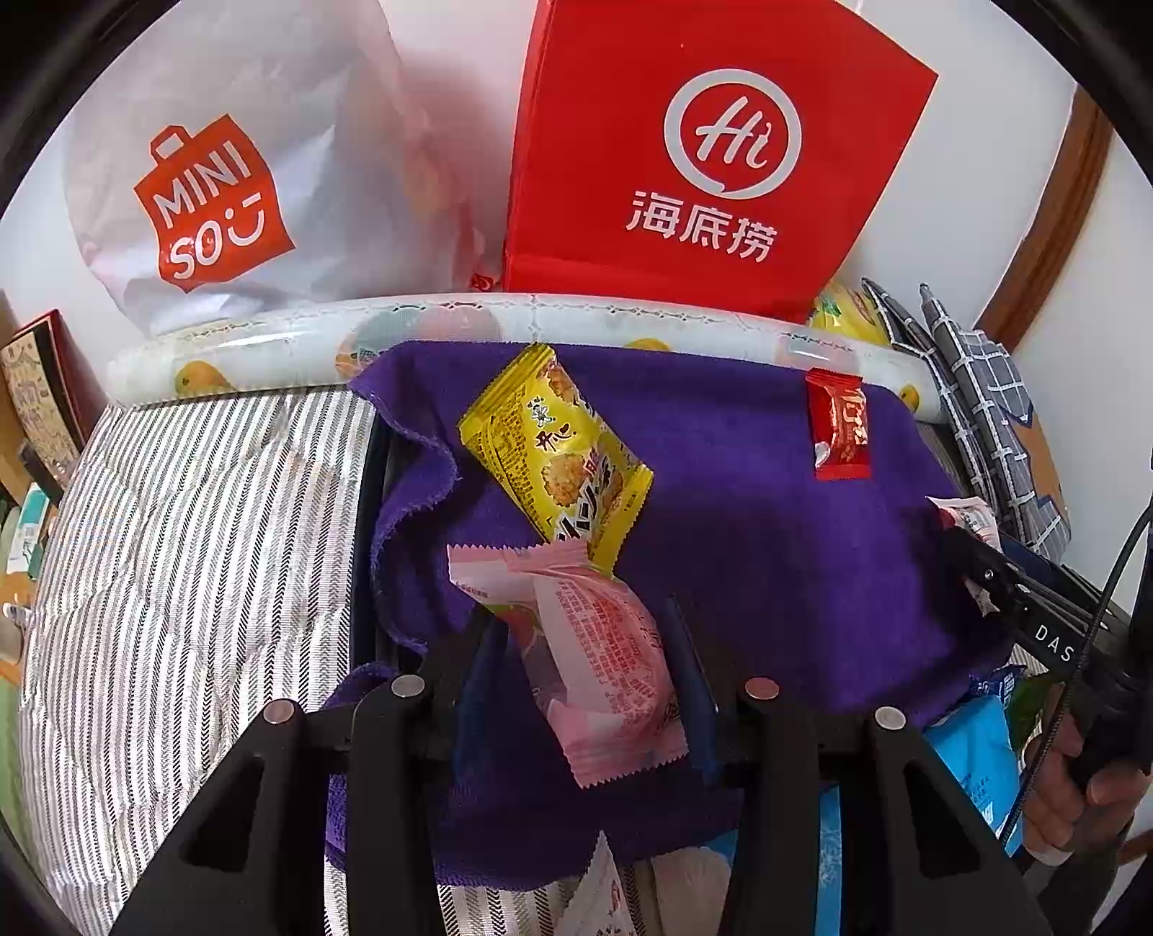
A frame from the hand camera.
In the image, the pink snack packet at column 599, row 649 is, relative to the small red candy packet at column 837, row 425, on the left.
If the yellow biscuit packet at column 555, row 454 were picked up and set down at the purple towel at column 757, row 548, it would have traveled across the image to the right.
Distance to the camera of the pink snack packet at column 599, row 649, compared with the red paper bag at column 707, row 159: closer.
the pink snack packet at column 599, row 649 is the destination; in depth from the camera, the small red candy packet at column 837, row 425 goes closer
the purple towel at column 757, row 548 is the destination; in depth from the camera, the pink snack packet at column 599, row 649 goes farther
